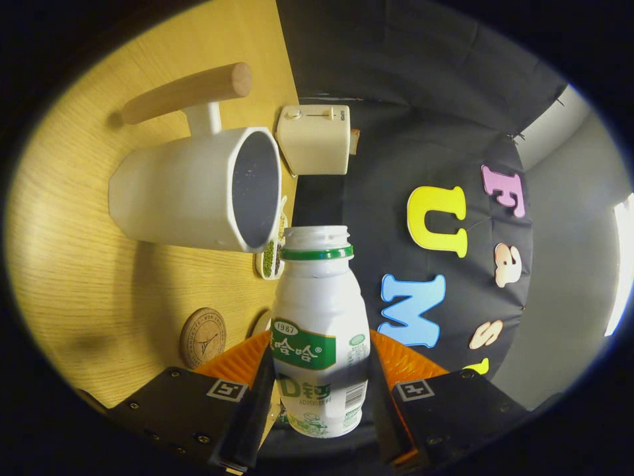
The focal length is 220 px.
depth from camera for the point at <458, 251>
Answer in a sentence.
The camera sees the point at <458, 251> at a depth of 701 mm.

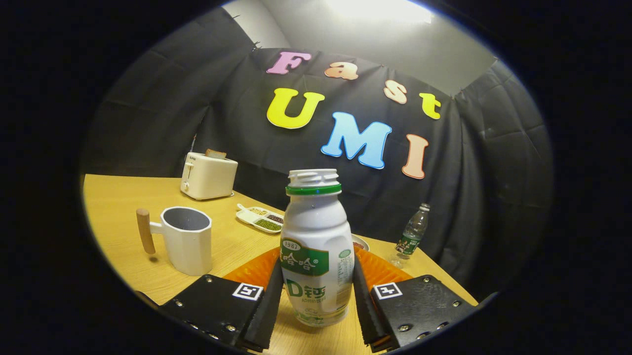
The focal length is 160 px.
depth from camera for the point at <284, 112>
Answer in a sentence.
The camera sees the point at <284, 112> at a depth of 775 mm.

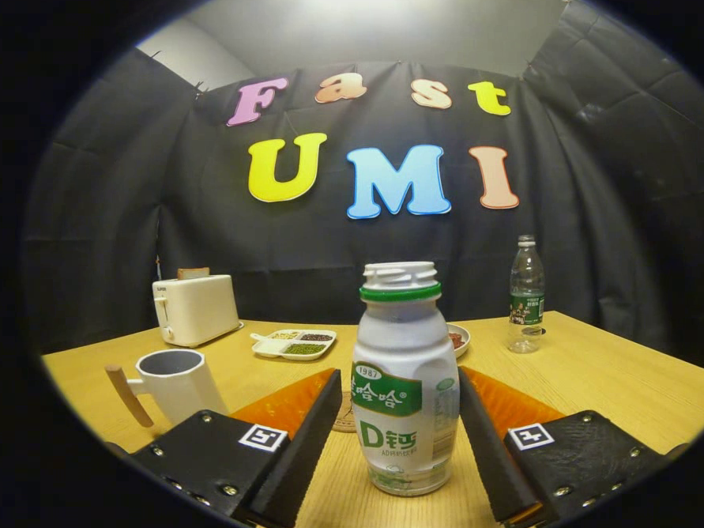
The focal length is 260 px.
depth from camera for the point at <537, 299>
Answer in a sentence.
The camera sees the point at <537, 299> at a depth of 340 mm.

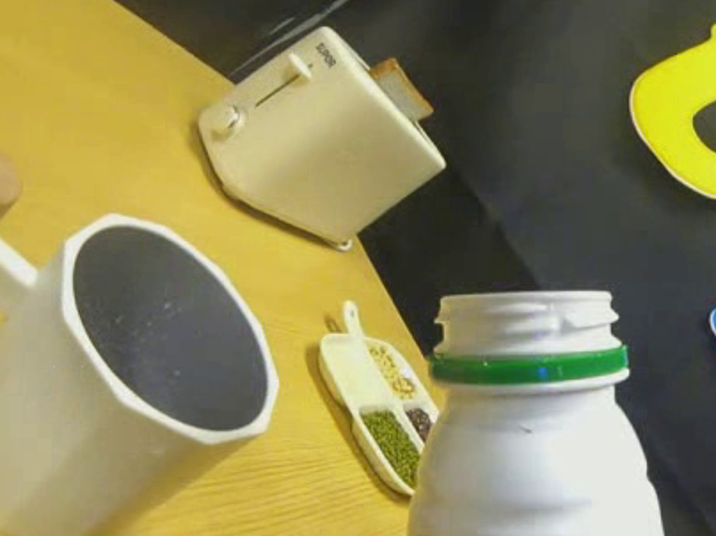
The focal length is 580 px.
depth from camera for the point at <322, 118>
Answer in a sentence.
The camera sees the point at <322, 118> at a depth of 471 mm.

